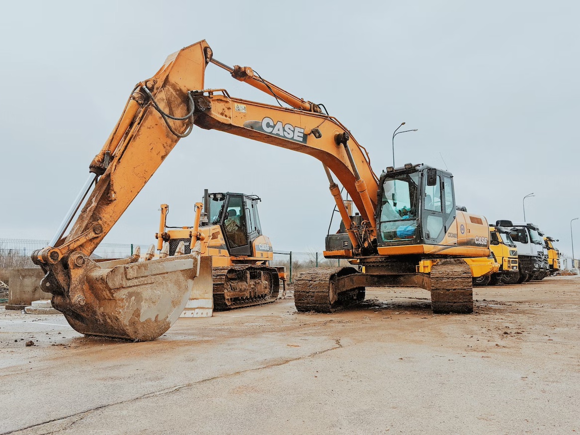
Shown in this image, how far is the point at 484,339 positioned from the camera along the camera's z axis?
222 inches

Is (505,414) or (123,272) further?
(123,272)

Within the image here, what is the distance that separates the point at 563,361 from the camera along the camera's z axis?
14.5ft

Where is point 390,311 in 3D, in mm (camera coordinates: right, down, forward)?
(1958, 1830, 9334)

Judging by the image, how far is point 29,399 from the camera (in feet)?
10.6

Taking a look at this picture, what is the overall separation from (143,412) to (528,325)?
5.99 meters

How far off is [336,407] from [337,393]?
317 millimetres

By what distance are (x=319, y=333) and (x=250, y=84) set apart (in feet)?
13.1

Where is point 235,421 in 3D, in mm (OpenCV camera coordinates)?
(-323, 1203, 2820)

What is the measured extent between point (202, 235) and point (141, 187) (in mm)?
5354

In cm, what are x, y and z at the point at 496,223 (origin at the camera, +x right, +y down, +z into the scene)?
(939, 28, 2163)

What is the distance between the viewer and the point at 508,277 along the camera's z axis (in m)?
21.5

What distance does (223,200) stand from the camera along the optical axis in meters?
12.1

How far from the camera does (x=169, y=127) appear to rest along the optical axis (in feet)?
19.3

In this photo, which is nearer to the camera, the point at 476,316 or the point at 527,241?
the point at 476,316

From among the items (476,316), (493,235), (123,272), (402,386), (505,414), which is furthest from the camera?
(493,235)

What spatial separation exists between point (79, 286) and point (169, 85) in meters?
2.66

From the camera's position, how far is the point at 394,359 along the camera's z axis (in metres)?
4.54

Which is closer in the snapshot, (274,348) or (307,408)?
(307,408)

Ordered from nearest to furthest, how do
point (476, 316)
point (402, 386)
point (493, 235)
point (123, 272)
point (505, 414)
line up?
point (505, 414) → point (402, 386) → point (123, 272) → point (476, 316) → point (493, 235)

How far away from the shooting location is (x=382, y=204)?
9.03 m

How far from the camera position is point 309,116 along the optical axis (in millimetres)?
7982

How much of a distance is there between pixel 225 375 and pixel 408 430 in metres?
1.70
